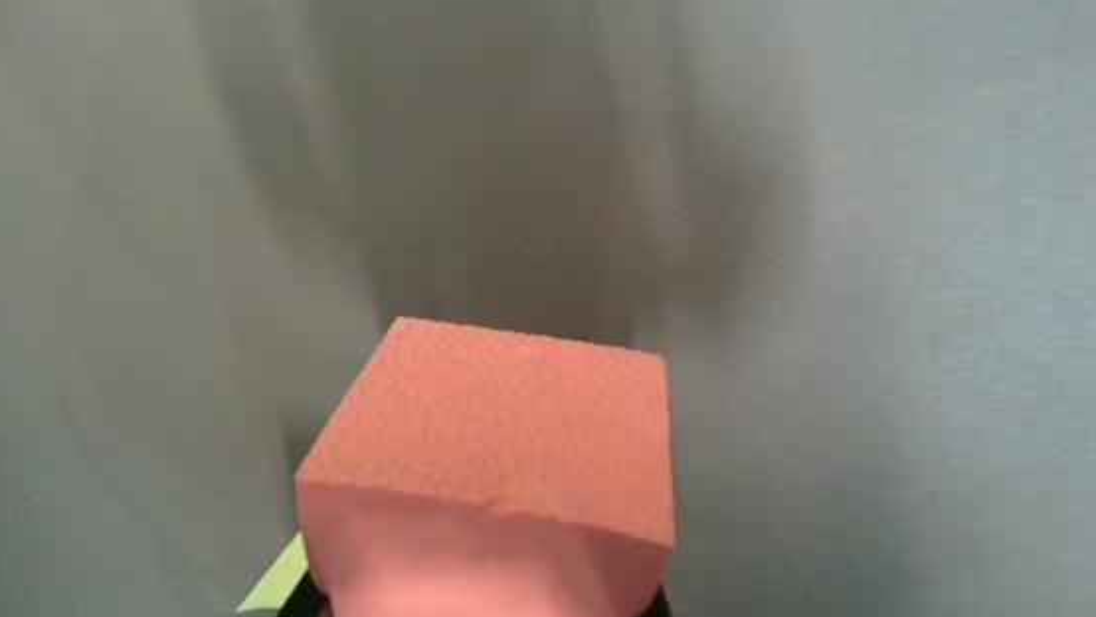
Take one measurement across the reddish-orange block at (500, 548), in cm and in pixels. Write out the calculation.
True span ≈ 5.8 cm
Edge pixels: (300, 517), (662, 573)
Apparent span = √((662 - 300)² + (573 - 517)²) = 366 px
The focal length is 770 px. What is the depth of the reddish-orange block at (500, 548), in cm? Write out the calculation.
Distance from the camera = focal length × true span / apparent span = 770 × 5.8 / 366 = 12.2 cm
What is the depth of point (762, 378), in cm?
18.7
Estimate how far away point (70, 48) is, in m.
0.221
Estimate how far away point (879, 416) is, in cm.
18.0
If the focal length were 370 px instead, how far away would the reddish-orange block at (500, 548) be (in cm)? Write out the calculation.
Distance from the camera = focal length × true span / apparent span = 370 × 5.8 / 366 = 5.9 cm
